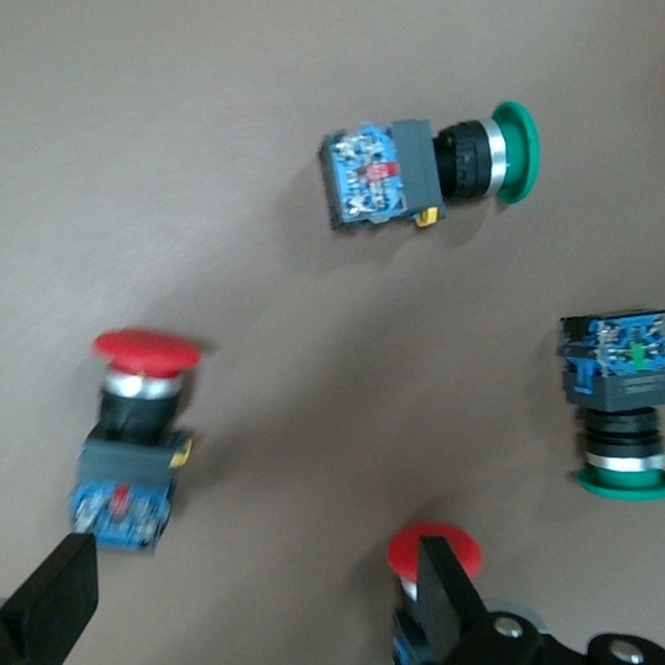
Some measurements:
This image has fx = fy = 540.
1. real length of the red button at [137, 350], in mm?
37mm
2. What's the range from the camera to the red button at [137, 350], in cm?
19.1cm
